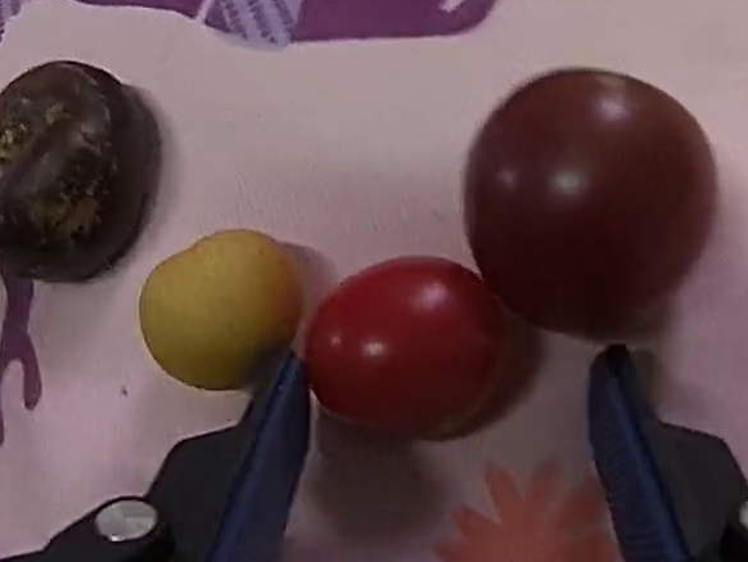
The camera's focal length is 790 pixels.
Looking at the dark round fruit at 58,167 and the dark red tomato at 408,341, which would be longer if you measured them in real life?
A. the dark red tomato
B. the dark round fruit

B

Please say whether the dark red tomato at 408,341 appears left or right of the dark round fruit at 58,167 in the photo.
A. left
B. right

B

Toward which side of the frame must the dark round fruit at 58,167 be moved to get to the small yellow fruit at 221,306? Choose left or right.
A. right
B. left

A

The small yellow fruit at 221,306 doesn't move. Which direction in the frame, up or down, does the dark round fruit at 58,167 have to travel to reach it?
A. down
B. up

A

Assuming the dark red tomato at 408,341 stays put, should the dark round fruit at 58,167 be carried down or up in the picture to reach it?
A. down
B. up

A

